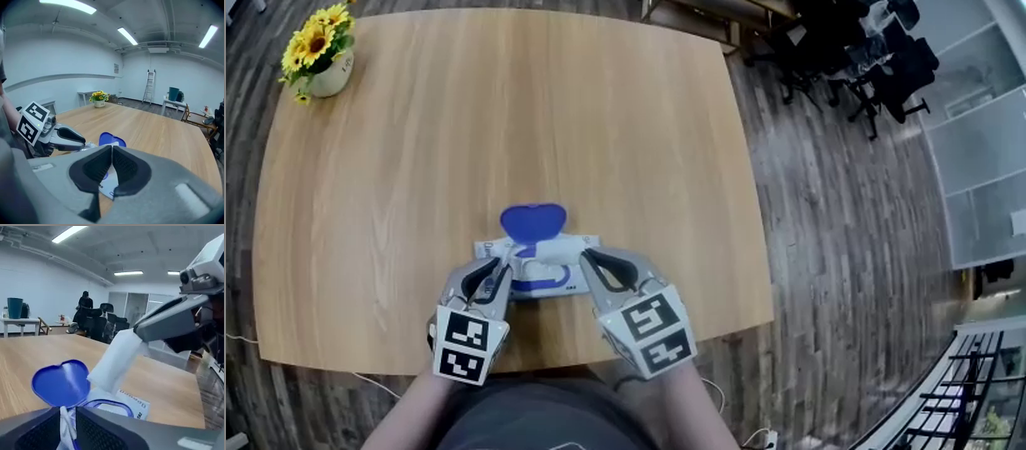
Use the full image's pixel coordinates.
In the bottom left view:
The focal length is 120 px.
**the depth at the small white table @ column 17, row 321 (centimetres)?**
122.5

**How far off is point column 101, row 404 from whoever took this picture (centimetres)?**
17.0

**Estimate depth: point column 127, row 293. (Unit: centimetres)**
618.0

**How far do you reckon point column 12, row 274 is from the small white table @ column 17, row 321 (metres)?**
2.697

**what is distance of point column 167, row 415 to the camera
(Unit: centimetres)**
22.7

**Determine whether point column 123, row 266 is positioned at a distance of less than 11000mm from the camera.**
Yes

